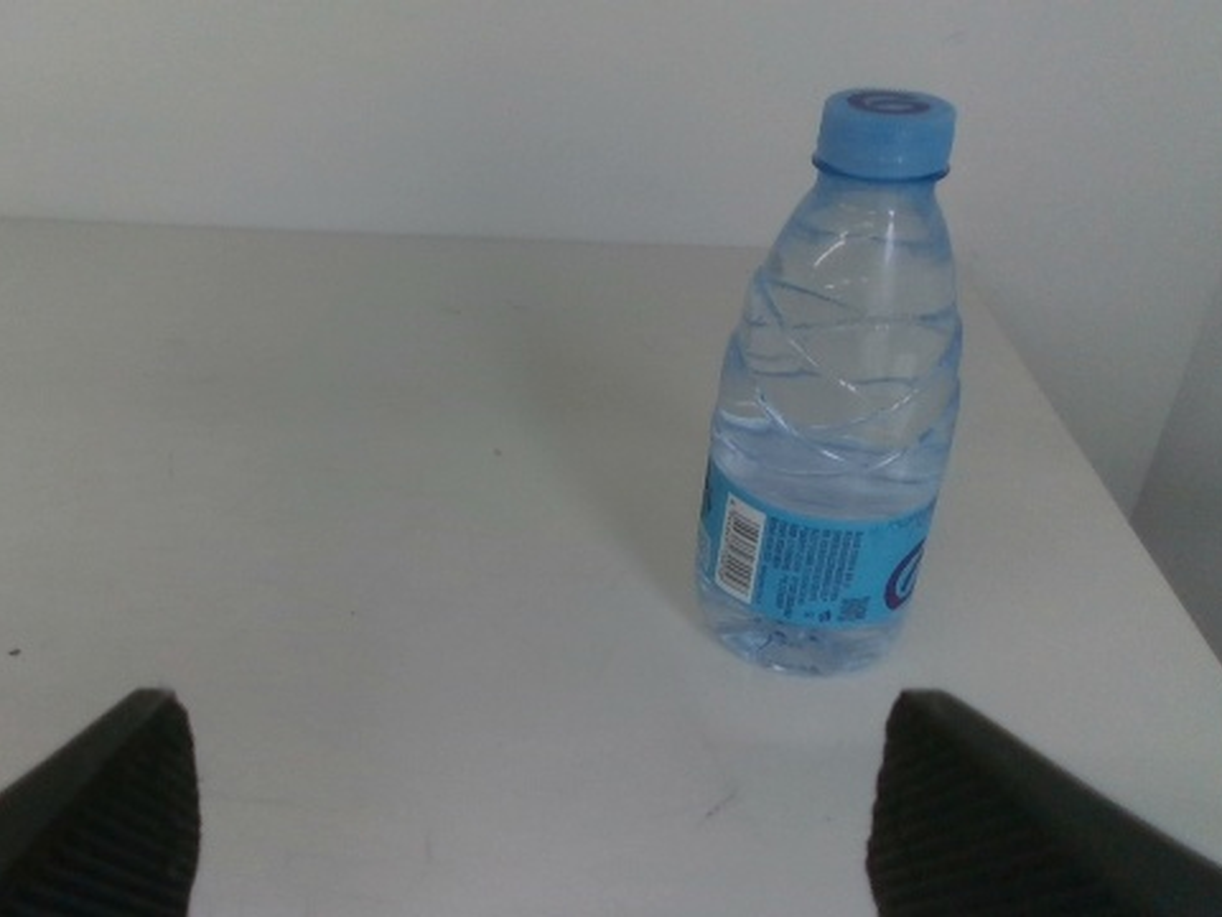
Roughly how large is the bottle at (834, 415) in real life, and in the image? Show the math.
Actual span: about 16.3 cm
Endpoints: (792, 671), (889, 91)
Span in pixels = sqrt((889 - 792)^2 + (671 - 91)^2) = 588 px
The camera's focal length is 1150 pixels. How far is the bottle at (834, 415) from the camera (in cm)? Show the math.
Distance = focal length * actual span / span in pixels = 1150 * 16.3 / 588 = 31.9 cm
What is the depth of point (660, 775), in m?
0.314
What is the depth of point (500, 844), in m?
0.293
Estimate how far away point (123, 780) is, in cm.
9.7
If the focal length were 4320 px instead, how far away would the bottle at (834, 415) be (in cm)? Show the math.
Distance = focal length * actual span / span in pixels = 4320 * 16.3 / 588 = 119.8 cm
